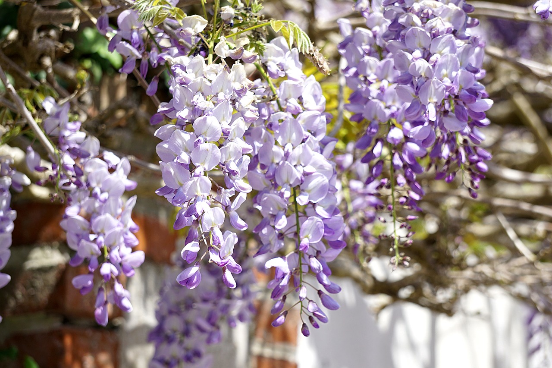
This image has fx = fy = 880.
Prompt: Who's farther from the camera here, the hanging flower cluster @ column 295, row 183 or the thin twig @ column 339, row 99?
Response: thin twig

Prompt: Determine whether the green flower stem @ column 393, row 206 is positioned at a distance of less than 90 centimetres from the camera.
Response: yes

Prompt: What distance is the point at column 292, row 92 from the camera at? Measure in cm.
Response: 65.5

Prompt: Looking at this photo, what's the depth of the point at column 237, row 127? Measure in cm.
Response: 60.1

Prompt: Tell me the distance from the viewpoint to the point at column 290, row 64. Measure in cm.
Response: 66.9

Prompt: i need the depth for the point at column 265, row 61
Measure in cm.
Response: 66.1

Prompt: So how far is the green flower stem @ column 393, row 206 from the hanging flower cluster @ column 295, row 183? Measure in cm.
Response: 9.4

